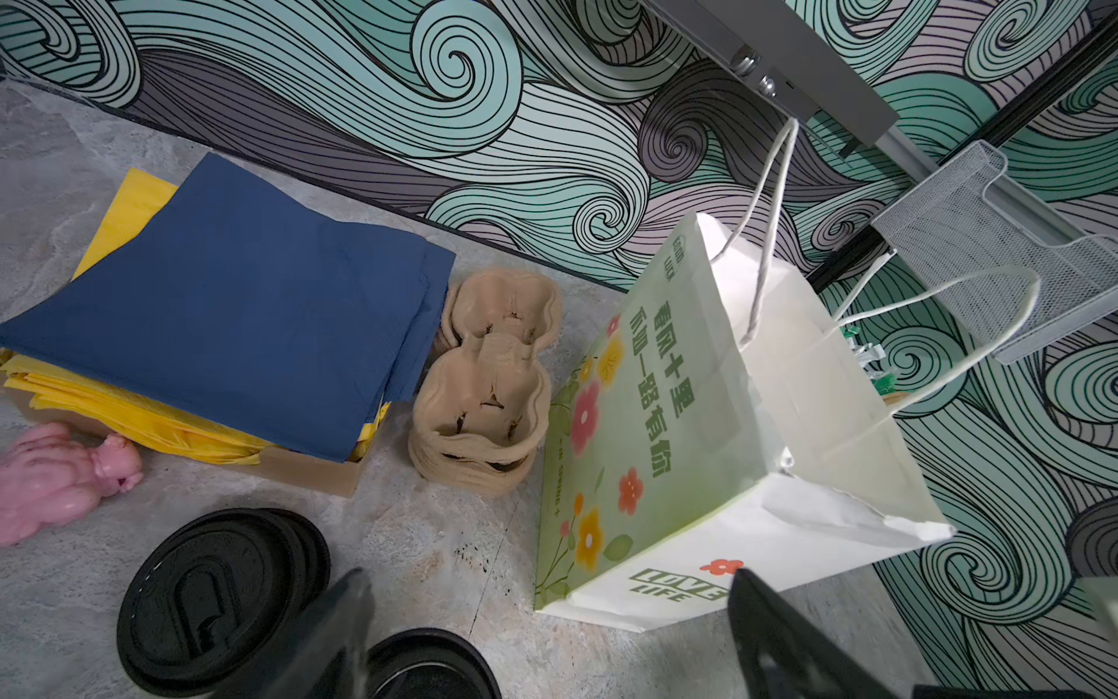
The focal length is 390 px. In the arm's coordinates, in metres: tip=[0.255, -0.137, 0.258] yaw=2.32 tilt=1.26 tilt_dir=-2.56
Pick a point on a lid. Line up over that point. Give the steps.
Lid: pixel (425, 663)
Going straight down, the gripper lands at: (418, 667)
Offset right in the image: about 0.003 m
Offset up in the image: about 0.002 m
Image right, in the arm's axes = (cos(yaw), sin(yaw)) = (cos(2.32), sin(2.32)) = (-0.681, 0.732)
Image up, in the arm's axes = (-sin(yaw), cos(yaw)) = (-0.732, -0.681)
Move = offset right * image right + offset up * image up = 0.003 * (-0.681, 0.732) + 0.002 * (-0.732, -0.681) = (-0.004, 0.001) m
Goal = tip + move = (0.255, -0.137) + (-0.004, 0.001) = (0.251, -0.136) m
Distance to move = sqrt((-0.004)^2 + 0.001^2) = 0.004 m
Lined up to begin with (within 0.02 m)? 0.004 < 0.02, so yes
